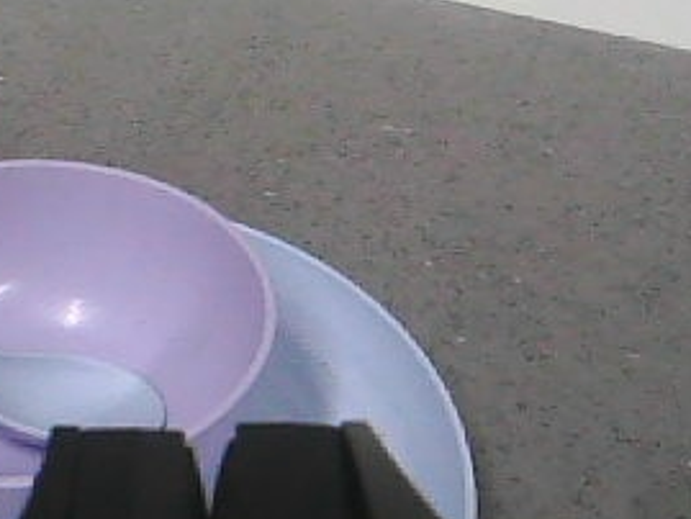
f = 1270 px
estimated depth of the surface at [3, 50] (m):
0.56
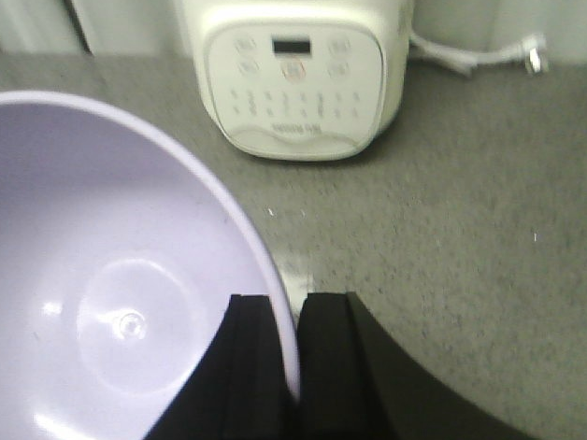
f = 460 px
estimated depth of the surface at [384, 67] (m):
0.36
